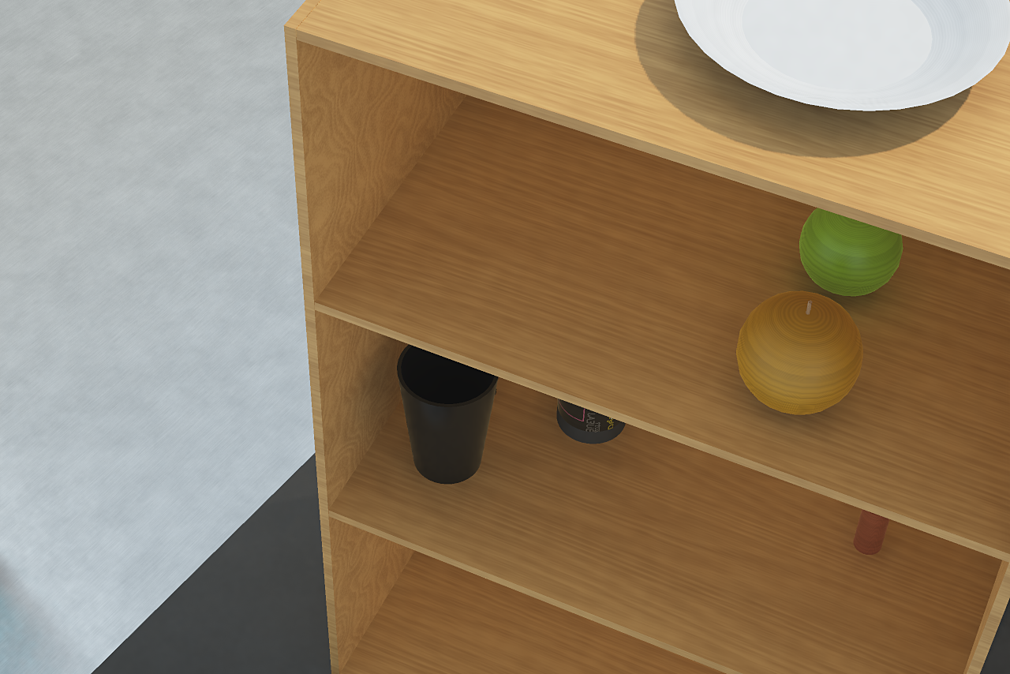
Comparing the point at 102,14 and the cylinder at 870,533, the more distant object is the point at 102,14.
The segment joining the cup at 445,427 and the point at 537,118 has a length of 0.24 m.
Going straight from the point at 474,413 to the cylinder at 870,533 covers 0.31 m.
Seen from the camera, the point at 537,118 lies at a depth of 1.40 m.
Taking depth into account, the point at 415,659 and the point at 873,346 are 0.56 m apart.
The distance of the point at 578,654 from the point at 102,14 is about 2.24 m.
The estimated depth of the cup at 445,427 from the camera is 1.40 m.
